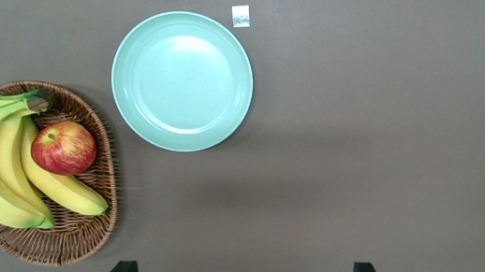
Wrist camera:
Is the arm more likely to bump nearby things while moving the apple than while moving the plate at <183, 72>?
Answer:
No
If the apple and the plate at <183, 72> were each laid flat in a case, which would need the shorter case, the apple or the plate at <183, 72>?
Answer:
The apple
To reach the apple from the image centre, should the gripper move towards or away from the image's left edge?
Answer:
Towards
Which border of the image, left or right, is nearer to the apple?
Answer:
Left
